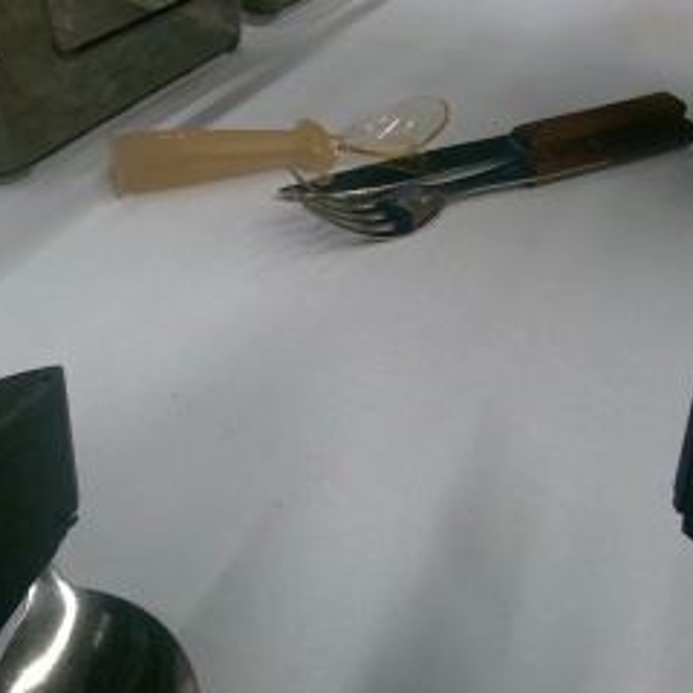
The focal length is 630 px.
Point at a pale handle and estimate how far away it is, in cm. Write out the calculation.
Pixel: (163, 157)
Edges: (114, 164), (329, 141)
Size in pixels = √((329 − 114)² + (164 − 141)²) = 216 px
Real size ≈ 7.8 cm
Distance from the camera = focal length × real size / size in pixels = 630 × 7.8 / 216 = 22.8 cm
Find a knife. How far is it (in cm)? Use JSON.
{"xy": [656, 108], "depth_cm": 27.6}
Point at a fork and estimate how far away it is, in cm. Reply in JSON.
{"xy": [388, 215], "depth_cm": 21.5}
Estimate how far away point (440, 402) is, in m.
0.168
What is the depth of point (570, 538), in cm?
14.5
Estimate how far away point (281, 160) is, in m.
0.225
